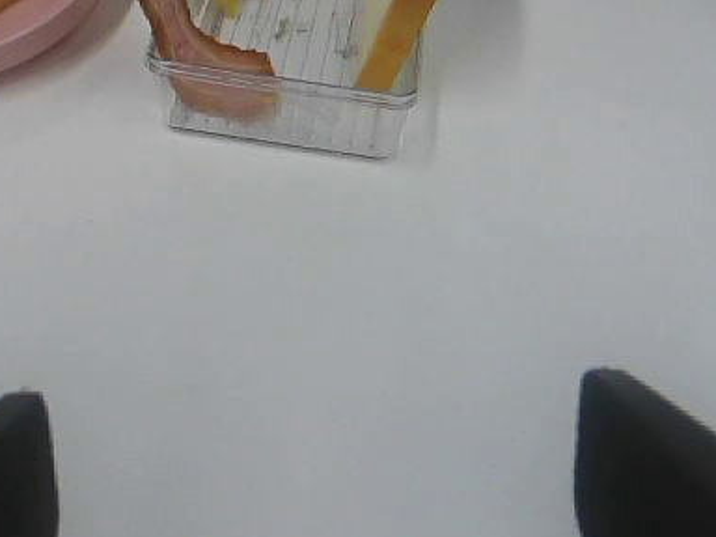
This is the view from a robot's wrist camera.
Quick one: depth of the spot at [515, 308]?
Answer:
It's roughly 0.428 meters from the lens.
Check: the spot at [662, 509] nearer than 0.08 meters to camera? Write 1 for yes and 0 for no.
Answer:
0
